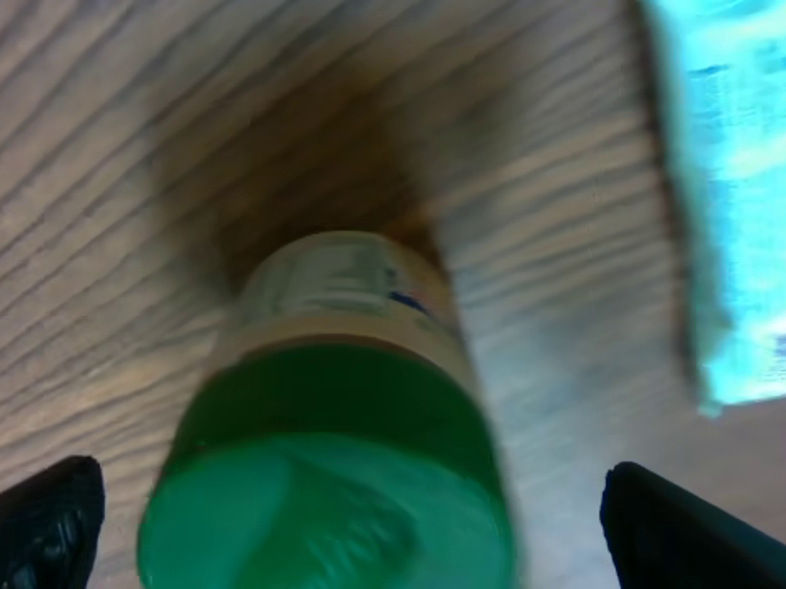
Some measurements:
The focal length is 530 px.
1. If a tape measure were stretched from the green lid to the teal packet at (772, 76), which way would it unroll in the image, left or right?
Right.
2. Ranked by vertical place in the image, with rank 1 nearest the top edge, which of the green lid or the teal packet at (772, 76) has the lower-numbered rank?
The teal packet.
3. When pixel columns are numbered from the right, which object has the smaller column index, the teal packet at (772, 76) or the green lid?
The teal packet.
